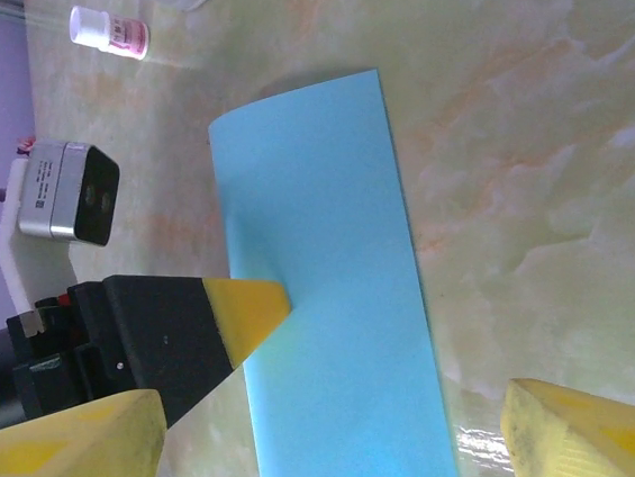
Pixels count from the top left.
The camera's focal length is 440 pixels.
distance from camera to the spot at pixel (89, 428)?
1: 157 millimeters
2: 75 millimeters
2
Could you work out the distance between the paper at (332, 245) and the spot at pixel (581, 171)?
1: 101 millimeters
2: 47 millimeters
1
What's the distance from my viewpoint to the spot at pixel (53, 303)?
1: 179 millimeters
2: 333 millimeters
1
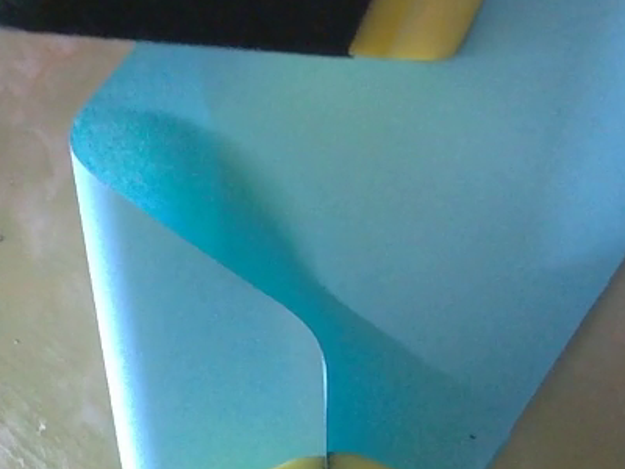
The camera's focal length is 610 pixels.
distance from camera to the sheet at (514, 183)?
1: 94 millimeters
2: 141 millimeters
1
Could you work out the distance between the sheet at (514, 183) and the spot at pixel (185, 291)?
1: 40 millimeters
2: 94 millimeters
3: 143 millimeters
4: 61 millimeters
4
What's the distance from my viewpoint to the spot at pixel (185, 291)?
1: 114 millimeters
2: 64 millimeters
1
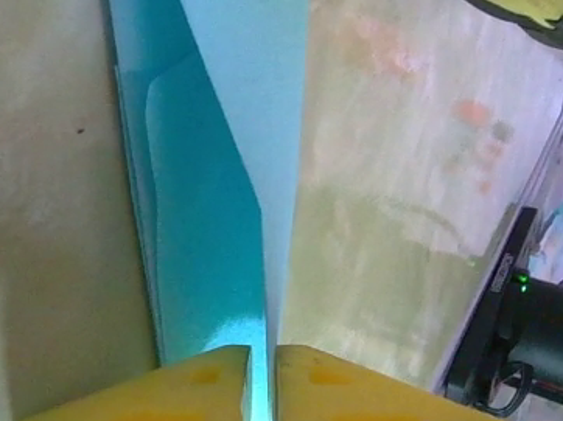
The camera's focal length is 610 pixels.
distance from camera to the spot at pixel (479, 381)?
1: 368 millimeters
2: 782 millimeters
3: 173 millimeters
1
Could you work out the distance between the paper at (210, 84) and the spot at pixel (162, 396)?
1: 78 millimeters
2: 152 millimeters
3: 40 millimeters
3
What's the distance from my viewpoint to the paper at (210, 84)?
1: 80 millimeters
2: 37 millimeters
1
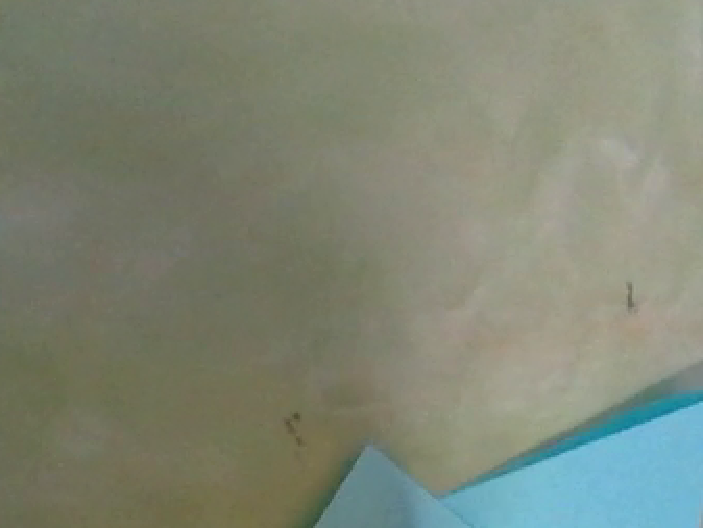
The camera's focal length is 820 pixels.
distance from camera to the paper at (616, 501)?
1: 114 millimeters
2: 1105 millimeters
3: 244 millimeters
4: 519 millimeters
1
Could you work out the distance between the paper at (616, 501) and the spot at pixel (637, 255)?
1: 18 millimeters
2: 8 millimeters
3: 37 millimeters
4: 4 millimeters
3
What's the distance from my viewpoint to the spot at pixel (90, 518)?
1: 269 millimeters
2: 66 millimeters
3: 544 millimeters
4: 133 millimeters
2
